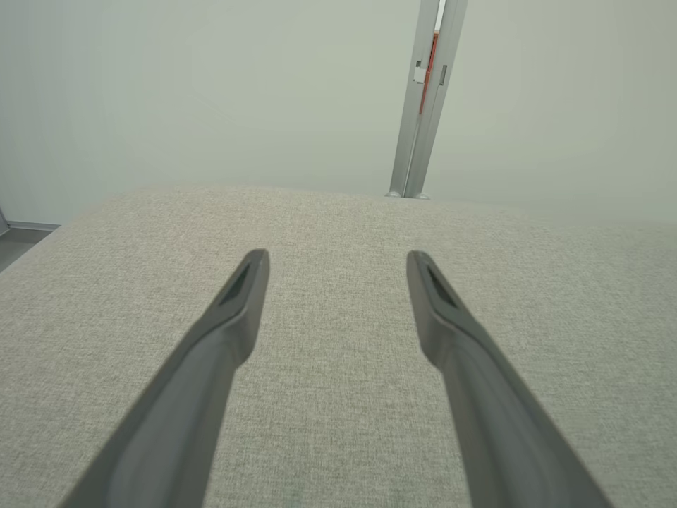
Q1. Need depth of the spot at pixel (271, 130) from the camera. Roughly is fine.
A1. Maybe 694 mm.

Q2. Could you figure out which of the spot at pixel (278, 270) and the spot at pixel (27, 239) is farther away?
A2. The spot at pixel (27, 239) is the farther one.

Q3. Need depth of the spot at pixel (632, 472) from the camera. Roughly is fine.
A3. About 185 mm from the camera.

Q4. distance from camera to the spot at pixel (218, 92)? Roughly is fine.
A4. Approximately 654 mm.

